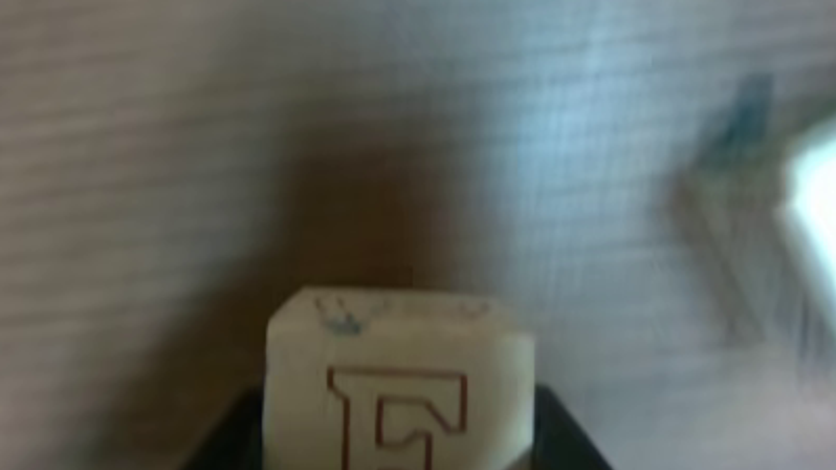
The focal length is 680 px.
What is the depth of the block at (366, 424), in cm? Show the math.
Real size ~ 2.8 cm
Endpoints: (265, 424), (531, 424)
Size in pixels = 531 - 265 = 266 px
Distance from the camera = focal length * real size / size in pixels = 680 * 2.8 / 266 = 7.2 cm
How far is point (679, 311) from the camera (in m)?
0.103
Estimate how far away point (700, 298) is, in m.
0.102
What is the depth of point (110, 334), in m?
0.107
